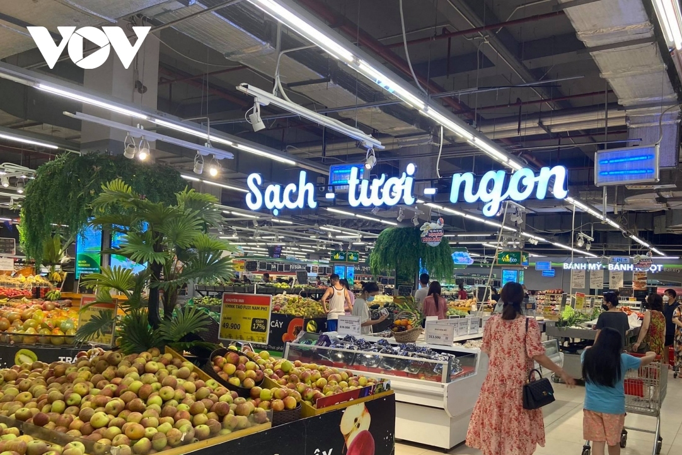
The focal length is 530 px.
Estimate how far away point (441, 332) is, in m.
6.184
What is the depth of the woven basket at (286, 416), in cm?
314.5
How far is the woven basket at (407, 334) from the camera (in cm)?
659.8
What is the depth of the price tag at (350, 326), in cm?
683.2
